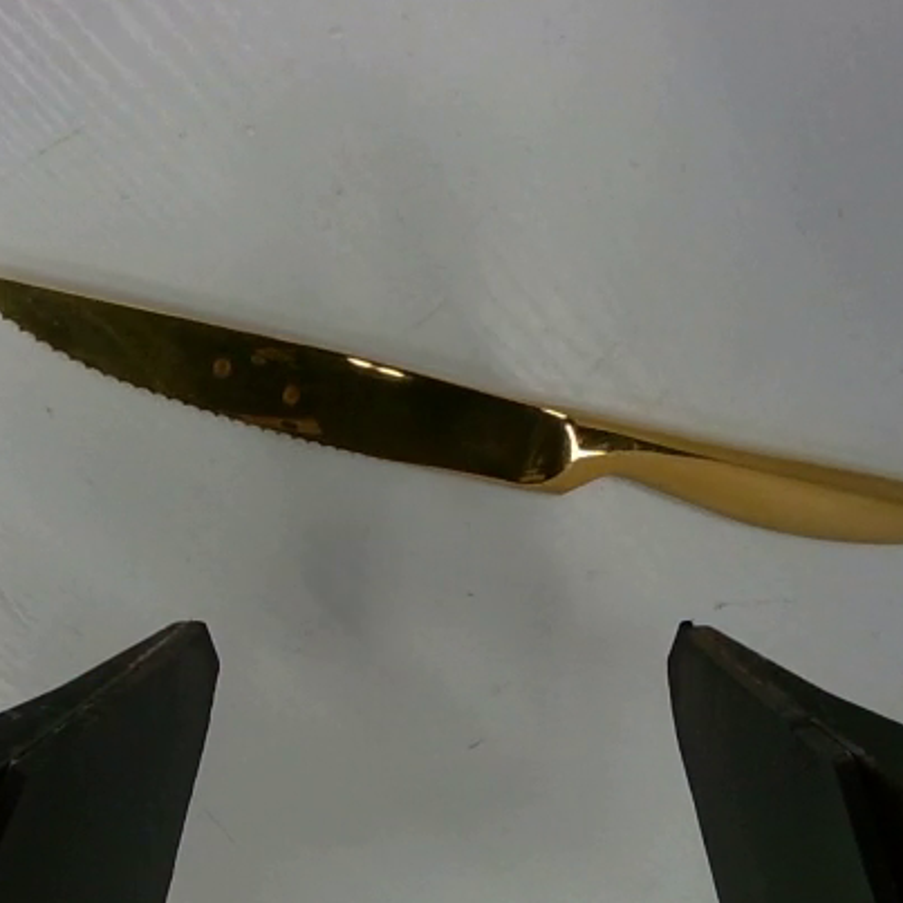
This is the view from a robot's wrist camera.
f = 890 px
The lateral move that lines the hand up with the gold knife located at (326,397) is 2.1 centimeters left.
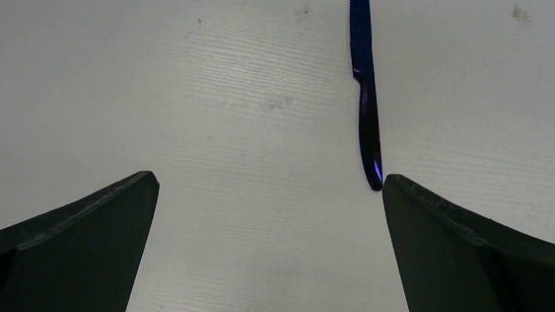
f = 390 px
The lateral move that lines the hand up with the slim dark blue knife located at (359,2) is 7.1 centimeters right.
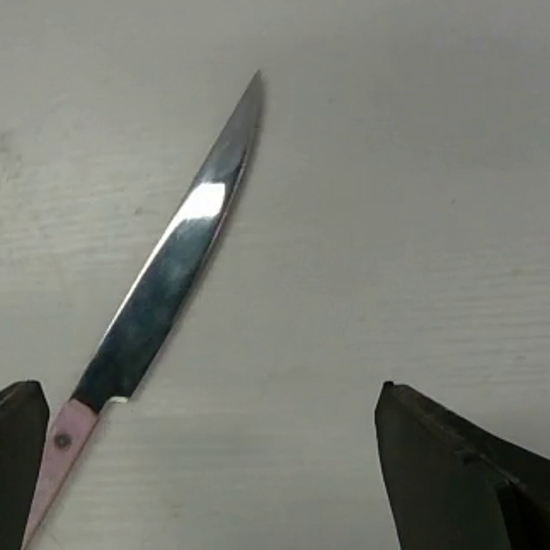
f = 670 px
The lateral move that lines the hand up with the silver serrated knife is 1.8 centimeters left.
